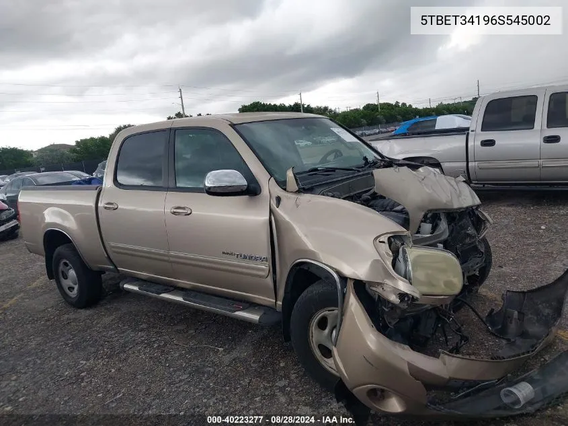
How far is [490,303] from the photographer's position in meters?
3.88

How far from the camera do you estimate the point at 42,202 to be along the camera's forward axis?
4.99m

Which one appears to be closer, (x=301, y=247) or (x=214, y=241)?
(x=301, y=247)

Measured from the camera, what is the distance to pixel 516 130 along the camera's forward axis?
7.05 metres

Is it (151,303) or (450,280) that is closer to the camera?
(450,280)

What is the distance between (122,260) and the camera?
432 cm

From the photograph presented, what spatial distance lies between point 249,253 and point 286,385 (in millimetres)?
959

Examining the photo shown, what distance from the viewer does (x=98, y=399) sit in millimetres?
3189

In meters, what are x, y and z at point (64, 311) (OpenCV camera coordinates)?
(-2.53, 1.13, 5.05)

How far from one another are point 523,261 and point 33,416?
192 inches

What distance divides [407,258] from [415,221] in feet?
1.87

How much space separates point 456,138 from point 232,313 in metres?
5.82

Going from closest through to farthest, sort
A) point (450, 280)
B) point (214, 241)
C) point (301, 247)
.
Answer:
point (450, 280)
point (301, 247)
point (214, 241)

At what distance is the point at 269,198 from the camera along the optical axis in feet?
10.2

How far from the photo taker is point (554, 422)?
2.42 metres

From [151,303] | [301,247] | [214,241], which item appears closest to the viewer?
[301,247]

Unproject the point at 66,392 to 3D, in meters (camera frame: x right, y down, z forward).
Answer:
(-1.65, 1.36, 3.33)

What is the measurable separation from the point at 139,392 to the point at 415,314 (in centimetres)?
207

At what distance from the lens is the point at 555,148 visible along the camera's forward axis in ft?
21.7

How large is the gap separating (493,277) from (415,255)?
2.59 metres

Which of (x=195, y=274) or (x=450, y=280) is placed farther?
(x=195, y=274)

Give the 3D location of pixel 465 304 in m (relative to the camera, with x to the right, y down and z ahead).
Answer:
(1.31, 0.66, 3.16)

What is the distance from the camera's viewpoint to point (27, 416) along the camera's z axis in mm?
3080
